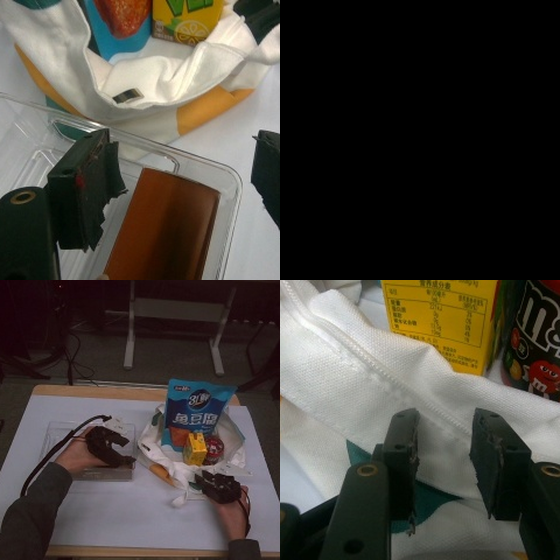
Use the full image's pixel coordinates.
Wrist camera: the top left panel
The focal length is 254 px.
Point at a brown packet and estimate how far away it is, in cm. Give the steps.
Location: (163, 228)
Endpoints: (124, 221), (206, 247)
Apparent size = sqrt((206 - 124)^2 + (247 - 221)^2) = 86 px
Actual size ≈ 4.6 cm
Distance from the camera = focal length * actual size / apparent size = 254 * 4.6 / 86 = 13.6 cm
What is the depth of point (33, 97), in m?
0.241
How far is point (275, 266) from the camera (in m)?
0.187
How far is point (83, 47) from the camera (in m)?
0.136
